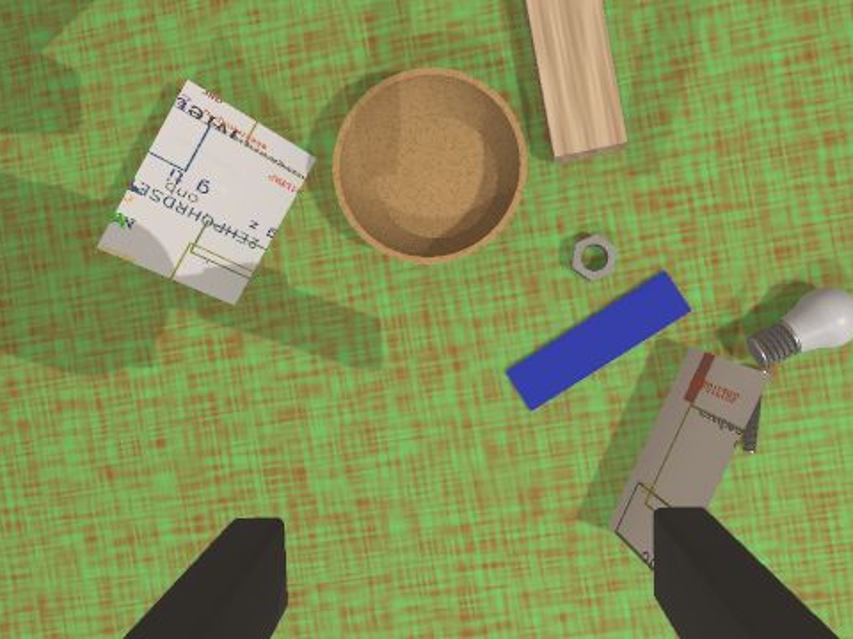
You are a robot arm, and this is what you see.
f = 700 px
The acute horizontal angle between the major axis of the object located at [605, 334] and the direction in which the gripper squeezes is 31°.
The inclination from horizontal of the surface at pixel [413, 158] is 0°.
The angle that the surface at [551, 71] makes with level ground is 0°.
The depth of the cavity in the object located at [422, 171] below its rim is 2.7 cm.
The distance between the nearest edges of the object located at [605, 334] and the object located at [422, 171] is 5.9 cm.
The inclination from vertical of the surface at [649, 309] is 90°.
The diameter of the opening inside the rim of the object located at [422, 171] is 8.2 cm.
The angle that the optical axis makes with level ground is 81°.
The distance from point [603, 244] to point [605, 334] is 4.3 cm.
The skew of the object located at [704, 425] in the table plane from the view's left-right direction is 66°.
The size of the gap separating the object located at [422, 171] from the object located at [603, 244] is 3.5 cm.
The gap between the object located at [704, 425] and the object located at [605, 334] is 1.4 cm.
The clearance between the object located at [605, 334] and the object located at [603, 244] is 1.3 cm.
